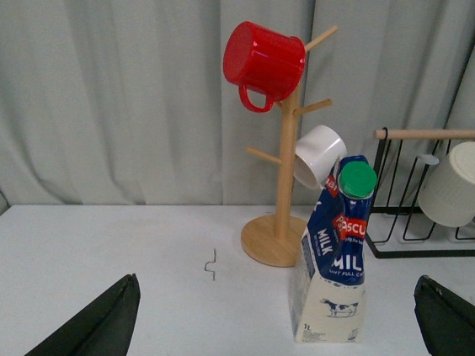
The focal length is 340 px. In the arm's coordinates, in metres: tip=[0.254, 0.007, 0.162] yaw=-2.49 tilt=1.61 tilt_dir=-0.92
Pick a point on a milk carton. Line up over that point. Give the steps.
Milk carton: pixel (327, 294)
Spot straight below the gripper: below the image
Offset right in the image ≈ 0.079 m
Offset up in the image ≈ 0.163 m
Image right, in the arm's axes = (cos(yaw), sin(yaw)) = (cos(-2.49), sin(-2.49)) = (-0.795, -0.606)
Image up, in the arm's axes = (-sin(yaw), cos(yaw)) = (0.606, -0.795)
Move = offset right · image right + offset up · image up = 0.079 · (-0.795, -0.606) + 0.163 · (0.606, -0.795) = (0.036, -0.177) m
Target = tip + move = (0.254, 0.007) + (0.036, -0.177) = (0.290, -0.170) m
Length of the move = √(0.036² + (-0.177)²) = 0.181 m
Lined up before moving (within 0.02 m)? 0.181 ≥ 0.02, so no
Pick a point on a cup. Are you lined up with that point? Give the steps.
Cup: pixel (263, 59)
Spot straight below the gripper: below the image
Offset right in the image ≈ 0.016 m
Offset up in the image ≈ 0.296 m
Image right, in the arm's axes = (cos(yaw), sin(yaw)) = (cos(-2.49), sin(-2.49)) = (-0.795, -0.606)
Image up, in the arm's axes = (-sin(yaw), cos(yaw)) = (0.606, -0.795)
Move = offset right · image right + offset up · image up = 0.016 · (-0.795, -0.606) + 0.296 · (0.606, -0.795) = (0.167, -0.245) m
Target = tip + move = (0.254, 0.007) + (0.167, -0.245) = (0.421, -0.238) m
Length of the move = √(0.167² + (-0.245)²) = 0.297 m
Lined up (within 0.02 m)? 0.297 ≥ 0.02, so no
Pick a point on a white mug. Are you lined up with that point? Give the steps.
White mug: pixel (471, 176)
Spot straight below the gripper: below the image
Offset right in the image ≈ 0.278 m
Offset up in the image ≈ 0.299 m
Image right, in the arm's axes = (cos(yaw), sin(yaw)) = (cos(-2.49), sin(-2.49)) = (-0.795, -0.606)
Image up, in the arm's axes = (-sin(yaw), cos(yaw)) = (0.606, -0.795)
Move = offset right · image right + offset up · image up = 0.278 · (-0.795, -0.606) + 0.299 · (0.606, -0.795) = (-0.040, -0.406) m
Target = tip + move = (0.254, 0.007) + (-0.040, -0.406) = (0.214, -0.399) m
Length of the move = √((-0.040)² + (-0.406)²) = 0.408 m
Lined up (within 0.02 m)? 0.408 ≥ 0.02, so no
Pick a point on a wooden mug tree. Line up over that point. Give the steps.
Wooden mug tree: pixel (270, 237)
Spot straight below the gripper: below the image
Offset right in the image ≈ 0.046 m
Offset up in the image ≈ 0.362 m
Image right, in the arm's axes = (cos(yaw), sin(yaw)) = (cos(-2.49), sin(-2.49)) = (-0.795, -0.606)
Image up, in the arm's axes = (-sin(yaw), cos(yaw)) = (0.606, -0.795)
Move = offset right · image right + offset up · image up = 0.046 · (-0.795, -0.606) + 0.362 · (0.606, -0.795) = (0.183, -0.316) m
Target = tip + move = (0.254, 0.007) + (0.183, -0.316) = (0.437, -0.309) m
Length of the move = √(0.183² + (-0.316)²) = 0.365 m
Lined up before moving (within 0.02 m)? 0.365 ≥ 0.02, so no
